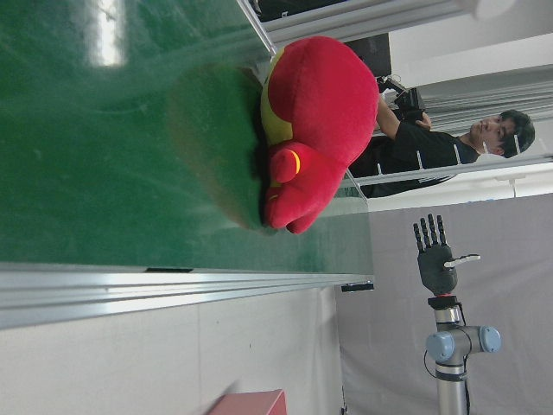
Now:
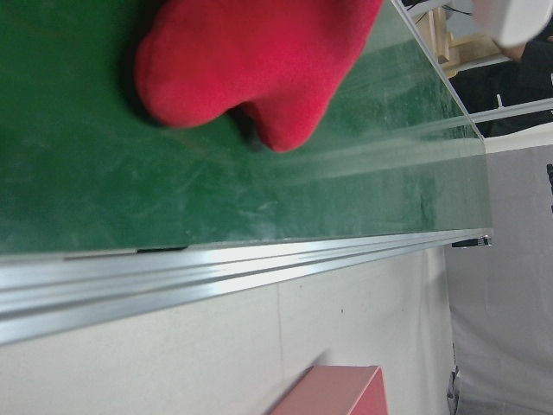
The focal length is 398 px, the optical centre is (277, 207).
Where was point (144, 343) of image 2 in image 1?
[92, 365]
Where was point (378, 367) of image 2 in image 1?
[282, 391]
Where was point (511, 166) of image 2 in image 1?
[387, 223]
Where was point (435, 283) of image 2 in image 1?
[327, 324]
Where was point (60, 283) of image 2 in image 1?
[147, 281]
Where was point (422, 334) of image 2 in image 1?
[316, 371]
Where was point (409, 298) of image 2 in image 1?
[306, 337]
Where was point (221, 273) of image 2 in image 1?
[208, 286]
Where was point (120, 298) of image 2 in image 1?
[167, 293]
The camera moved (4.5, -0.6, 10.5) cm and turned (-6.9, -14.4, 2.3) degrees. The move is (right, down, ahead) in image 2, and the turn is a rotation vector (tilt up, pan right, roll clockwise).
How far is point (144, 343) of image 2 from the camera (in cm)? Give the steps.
Same point in image 1: (92, 365)
Lens distortion: small
With the camera's turn undone = (92, 365) rotated by (6.9, 14.4, -2.3) degrees = (212, 307)
Shift in x = 212 - 144 = 68 px
Pixels from centre = 212 - 277 = -65 px
Depth = (focal length * move right - pixels from centre * move ahead) / shift = (398 * 4.5 - (-65) * 10.5) / 68 = (1791 - (-682.5)) / 68 = 2473.5 / 68 = 36.4 cm
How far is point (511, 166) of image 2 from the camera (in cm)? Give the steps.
Same point in image 1: (387, 223)
Lens distortion: small
With the camera's turn undone = (387, 223) rotated by (6.9, 14.4, -2.3) degrees = (506, 167)
Shift in x = 506 - 511 = -5 px, too small to triangulate
Depth by eye ~ 139.1 cm
